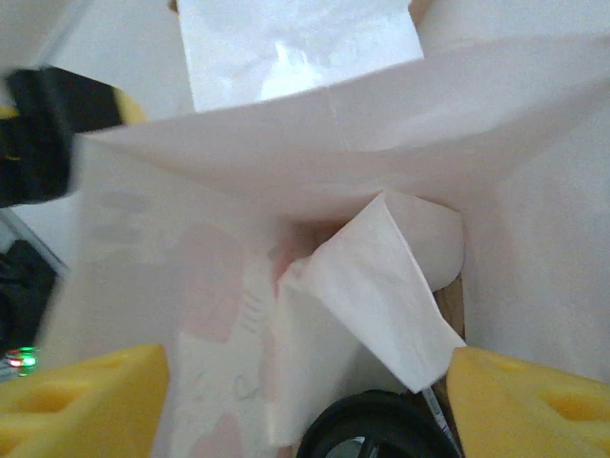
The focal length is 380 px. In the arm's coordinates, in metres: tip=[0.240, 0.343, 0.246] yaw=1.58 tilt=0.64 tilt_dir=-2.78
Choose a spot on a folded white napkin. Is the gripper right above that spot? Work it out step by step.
Folded white napkin: at (367, 287)
Where the gripper would land: (349, 326)
Error right in the picture ≈ 0.009 m
Error up in the picture ≈ 0.018 m
Picture right, in the arm's axes = (cos(yaw), sin(yaw)) = (cos(1.58), sin(1.58)) = (-0.009, 1.000)
Picture up, in the arm's axes = (-sin(yaw), cos(yaw)) = (-1.000, -0.009)
Move = error right * picture right + error up * picture up = 0.009 * (-0.009, 1.000) + 0.018 * (-1.000, -0.009) = (-0.018, 0.009) m
Target = tip + move = (0.240, 0.343) + (-0.018, 0.009) = (0.222, 0.352) m
Distance to move = sqrt((-0.018)^2 + 0.009^2) = 0.02012 m
Lined up (within 0.02 m)? 0.02012 >= 0.02, so no
